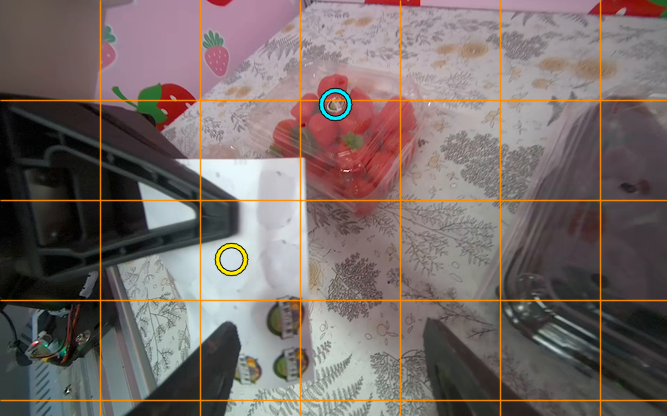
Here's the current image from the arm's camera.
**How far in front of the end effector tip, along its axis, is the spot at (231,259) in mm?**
19 mm

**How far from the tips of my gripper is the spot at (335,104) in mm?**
223 mm

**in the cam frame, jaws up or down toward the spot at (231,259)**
up

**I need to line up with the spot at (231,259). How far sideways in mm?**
left 44 mm

